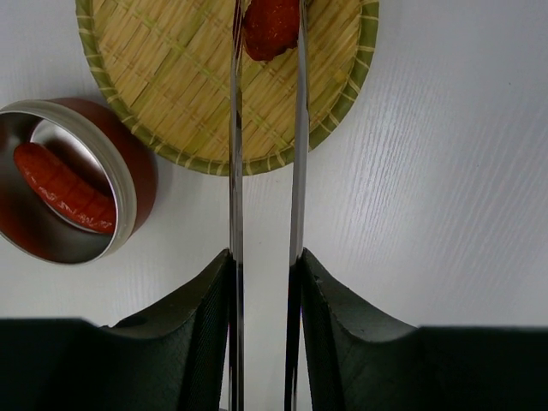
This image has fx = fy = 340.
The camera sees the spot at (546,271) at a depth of 24.4 cm.
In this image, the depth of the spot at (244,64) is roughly 21.1 cm.
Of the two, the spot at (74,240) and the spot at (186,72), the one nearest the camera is the spot at (186,72).
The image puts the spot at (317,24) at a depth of 19.2 cm.
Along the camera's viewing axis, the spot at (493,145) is 21.5 cm out.
